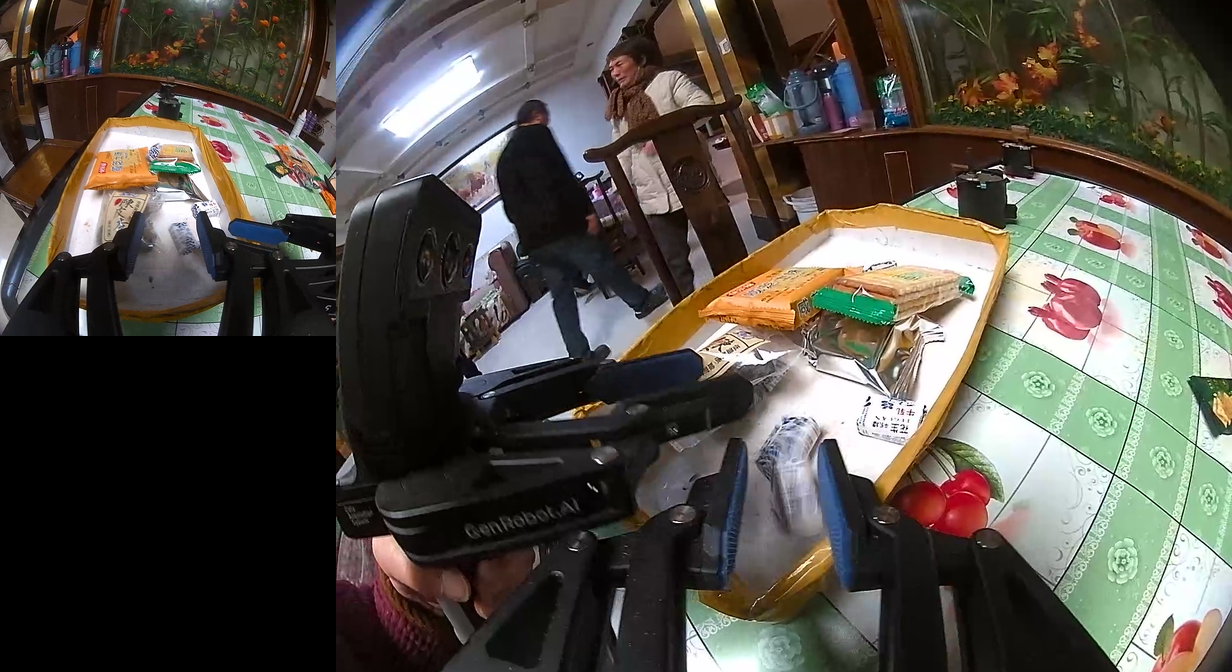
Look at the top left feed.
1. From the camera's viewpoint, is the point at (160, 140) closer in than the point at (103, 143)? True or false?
False
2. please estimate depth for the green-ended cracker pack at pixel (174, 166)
19.7 centimetres
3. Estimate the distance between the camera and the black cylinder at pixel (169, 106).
37.7 centimetres
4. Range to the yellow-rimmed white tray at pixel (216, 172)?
23.1 centimetres
